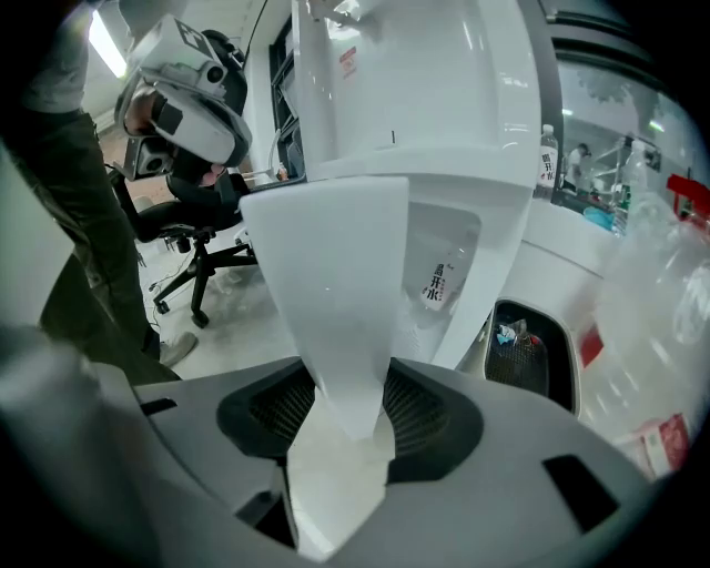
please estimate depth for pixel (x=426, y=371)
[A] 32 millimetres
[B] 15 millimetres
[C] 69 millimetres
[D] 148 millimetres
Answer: [C]
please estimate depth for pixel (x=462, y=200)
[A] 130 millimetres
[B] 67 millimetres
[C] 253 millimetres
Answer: [A]
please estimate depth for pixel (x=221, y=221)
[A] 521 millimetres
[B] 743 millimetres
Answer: [A]
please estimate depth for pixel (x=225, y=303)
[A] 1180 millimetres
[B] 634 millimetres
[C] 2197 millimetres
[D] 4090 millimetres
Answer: [B]
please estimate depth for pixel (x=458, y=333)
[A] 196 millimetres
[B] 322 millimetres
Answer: [A]
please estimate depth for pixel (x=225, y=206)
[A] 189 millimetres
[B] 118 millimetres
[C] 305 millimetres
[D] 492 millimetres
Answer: [D]
